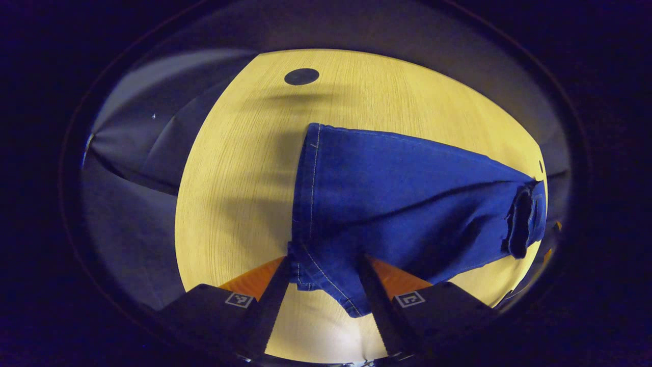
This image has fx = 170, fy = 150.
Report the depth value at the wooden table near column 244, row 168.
17.2 cm
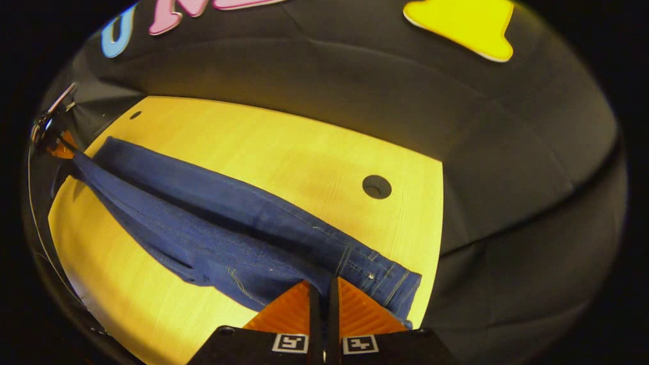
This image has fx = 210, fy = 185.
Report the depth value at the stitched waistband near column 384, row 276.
25.7 cm
